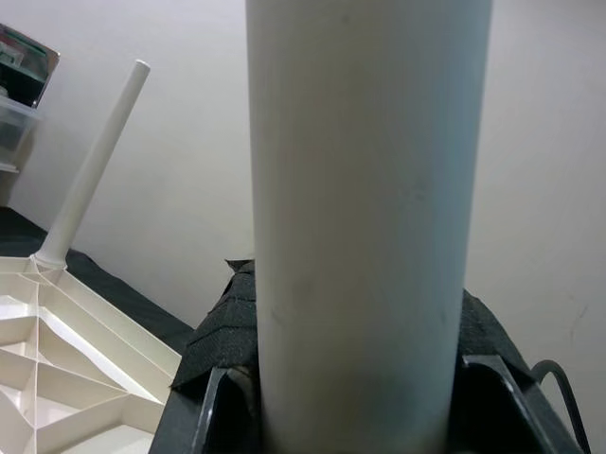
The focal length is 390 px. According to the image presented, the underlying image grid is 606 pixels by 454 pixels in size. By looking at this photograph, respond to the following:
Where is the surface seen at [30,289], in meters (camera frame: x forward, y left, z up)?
(0.553, 0.394, -0.088)

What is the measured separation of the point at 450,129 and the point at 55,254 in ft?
2.370

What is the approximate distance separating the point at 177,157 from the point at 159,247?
0.202 meters

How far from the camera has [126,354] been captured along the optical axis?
509 millimetres

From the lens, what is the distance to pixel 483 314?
0.249ft

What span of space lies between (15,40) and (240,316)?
1148 millimetres

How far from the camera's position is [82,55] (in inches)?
34.67

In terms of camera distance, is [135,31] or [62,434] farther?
[135,31]

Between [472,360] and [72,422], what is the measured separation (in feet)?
1.342

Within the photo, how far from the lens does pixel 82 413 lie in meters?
0.365

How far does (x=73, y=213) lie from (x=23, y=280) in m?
0.139

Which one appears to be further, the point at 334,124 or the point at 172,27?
the point at 172,27

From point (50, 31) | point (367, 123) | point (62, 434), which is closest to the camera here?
point (367, 123)

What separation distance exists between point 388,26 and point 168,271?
85.6 centimetres

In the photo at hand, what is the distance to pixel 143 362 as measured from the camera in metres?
0.506

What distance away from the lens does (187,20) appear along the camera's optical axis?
2.738 ft

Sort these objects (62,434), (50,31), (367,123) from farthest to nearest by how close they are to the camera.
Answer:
1. (50,31)
2. (62,434)
3. (367,123)

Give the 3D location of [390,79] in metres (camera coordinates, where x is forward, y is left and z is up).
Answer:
(0.053, -0.012, 0.020)

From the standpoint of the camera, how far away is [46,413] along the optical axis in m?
0.355

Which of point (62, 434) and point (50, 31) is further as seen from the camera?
point (50, 31)

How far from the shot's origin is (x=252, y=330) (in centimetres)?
6.8

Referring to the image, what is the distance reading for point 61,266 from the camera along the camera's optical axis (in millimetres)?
623

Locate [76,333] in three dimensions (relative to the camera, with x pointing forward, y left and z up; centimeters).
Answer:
(51.8, 30.7, -14.2)
